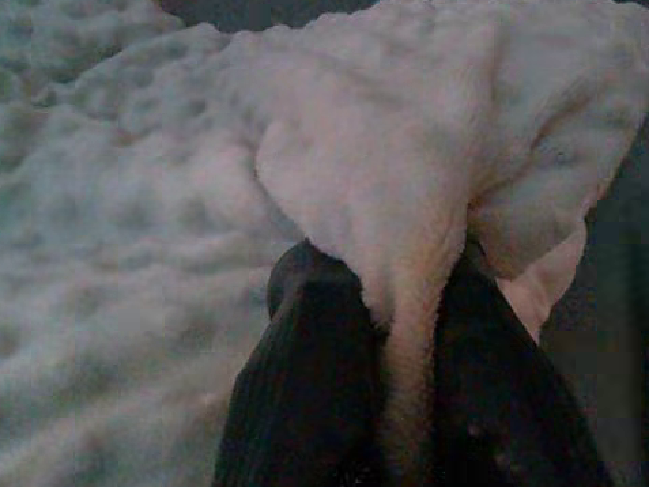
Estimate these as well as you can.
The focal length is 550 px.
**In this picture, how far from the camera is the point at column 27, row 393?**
It's roughly 8.7 centimeters from the lens.

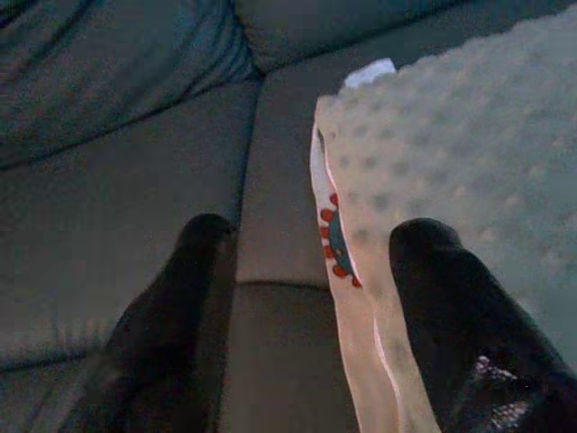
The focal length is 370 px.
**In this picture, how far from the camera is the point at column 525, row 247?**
It's roughly 11.4 centimeters from the lens.

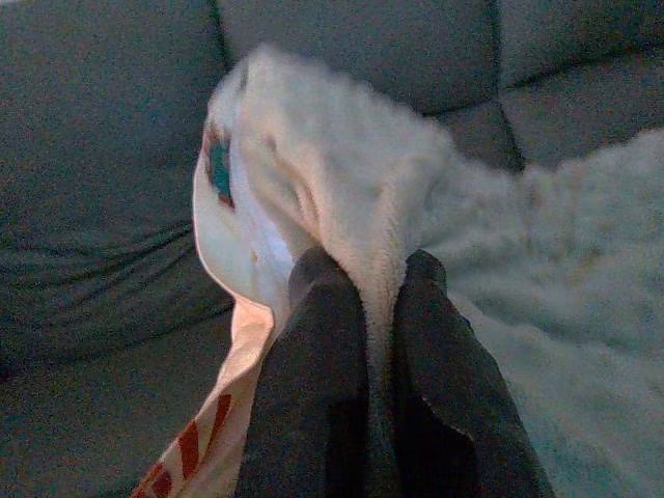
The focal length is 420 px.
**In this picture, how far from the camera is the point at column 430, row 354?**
It's roughly 6.4 centimeters from the lens.

